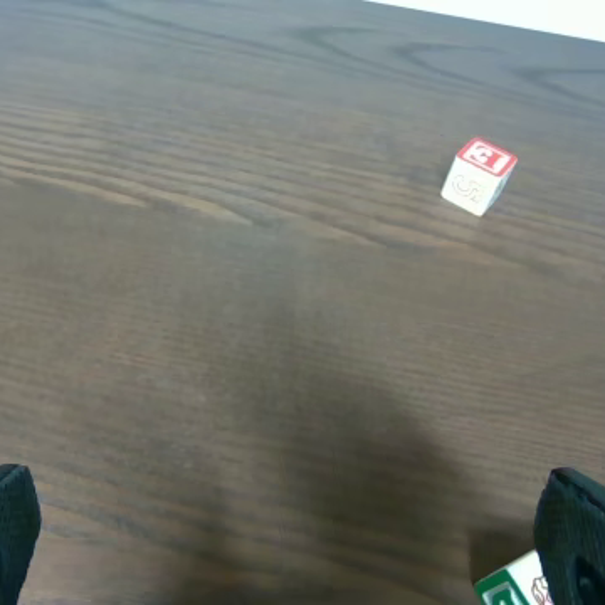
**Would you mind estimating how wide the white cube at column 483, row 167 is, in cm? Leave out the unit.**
3

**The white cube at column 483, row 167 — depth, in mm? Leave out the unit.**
321

